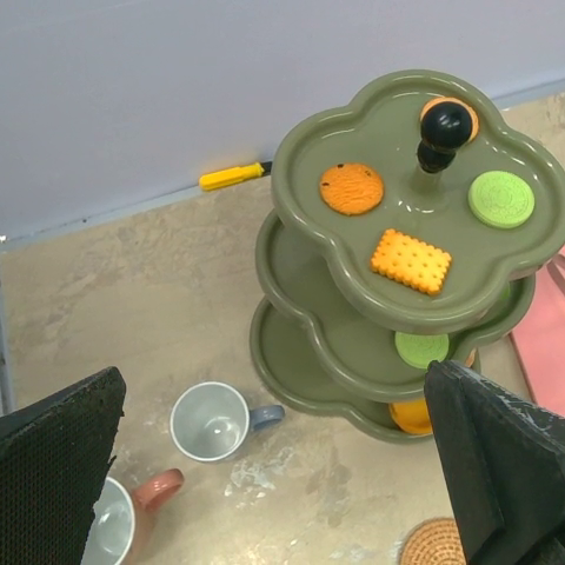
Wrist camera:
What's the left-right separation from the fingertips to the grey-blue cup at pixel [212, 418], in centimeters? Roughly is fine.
Left by 8 cm

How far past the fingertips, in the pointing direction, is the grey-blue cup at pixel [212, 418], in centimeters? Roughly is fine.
About 15 cm

